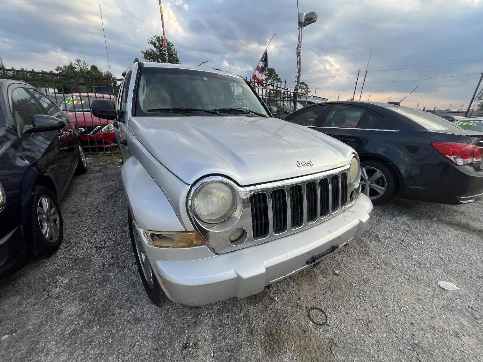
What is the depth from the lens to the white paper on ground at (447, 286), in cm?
210.5
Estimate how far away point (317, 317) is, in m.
1.739
